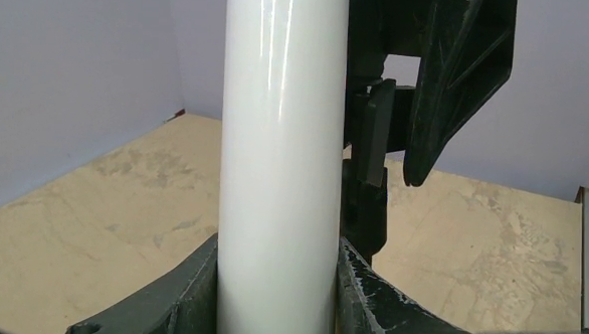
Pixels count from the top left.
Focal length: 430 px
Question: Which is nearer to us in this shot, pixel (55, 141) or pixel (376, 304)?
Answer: pixel (376, 304)

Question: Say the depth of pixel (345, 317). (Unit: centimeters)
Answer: 10.1

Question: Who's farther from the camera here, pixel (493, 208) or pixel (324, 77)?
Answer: pixel (493, 208)

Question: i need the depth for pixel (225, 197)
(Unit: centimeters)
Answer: 11.0

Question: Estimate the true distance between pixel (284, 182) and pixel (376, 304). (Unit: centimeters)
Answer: 3.5

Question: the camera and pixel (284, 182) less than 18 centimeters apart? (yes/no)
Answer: Yes

